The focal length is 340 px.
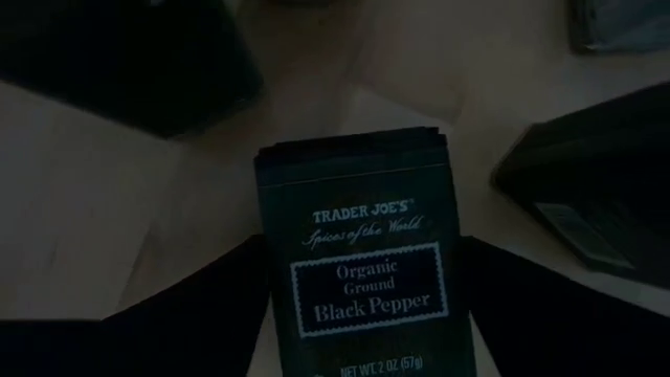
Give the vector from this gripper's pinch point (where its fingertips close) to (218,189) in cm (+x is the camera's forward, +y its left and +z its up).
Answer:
(1.9, 5.6, 1.9)

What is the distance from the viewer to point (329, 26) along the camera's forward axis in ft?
0.429

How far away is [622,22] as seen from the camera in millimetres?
116

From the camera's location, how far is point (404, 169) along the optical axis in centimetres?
9.3

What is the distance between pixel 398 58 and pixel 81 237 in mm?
138

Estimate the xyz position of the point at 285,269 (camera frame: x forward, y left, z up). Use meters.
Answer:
(0.093, 0.015, -0.021)

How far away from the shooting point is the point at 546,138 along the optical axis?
0.370ft

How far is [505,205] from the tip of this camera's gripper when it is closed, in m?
0.060

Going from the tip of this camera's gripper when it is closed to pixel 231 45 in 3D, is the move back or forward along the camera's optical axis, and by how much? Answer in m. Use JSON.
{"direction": "back", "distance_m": 0.024}

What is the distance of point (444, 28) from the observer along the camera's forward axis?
132 mm

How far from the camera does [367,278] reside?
9.3 centimetres

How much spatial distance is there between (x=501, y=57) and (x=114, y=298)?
17.5 cm

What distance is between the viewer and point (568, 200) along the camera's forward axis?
0.103m

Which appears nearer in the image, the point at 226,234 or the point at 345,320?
the point at 345,320

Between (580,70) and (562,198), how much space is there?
65 mm

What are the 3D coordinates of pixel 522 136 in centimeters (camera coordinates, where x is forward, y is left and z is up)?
(13.3, -7.2, 2.1)

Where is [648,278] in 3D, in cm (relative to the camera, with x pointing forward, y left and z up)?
(10.3, -9.5, -2.7)

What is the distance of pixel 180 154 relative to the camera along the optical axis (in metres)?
0.128

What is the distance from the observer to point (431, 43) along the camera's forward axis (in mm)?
132

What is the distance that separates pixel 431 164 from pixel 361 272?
3.5 cm

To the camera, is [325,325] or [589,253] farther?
[589,253]

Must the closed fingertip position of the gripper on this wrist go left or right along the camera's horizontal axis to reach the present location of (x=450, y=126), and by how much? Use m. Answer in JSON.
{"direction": "right", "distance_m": 0.033}

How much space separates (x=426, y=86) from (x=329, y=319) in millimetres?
93

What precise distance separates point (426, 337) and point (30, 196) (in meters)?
0.148

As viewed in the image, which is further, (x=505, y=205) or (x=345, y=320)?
(x=505, y=205)
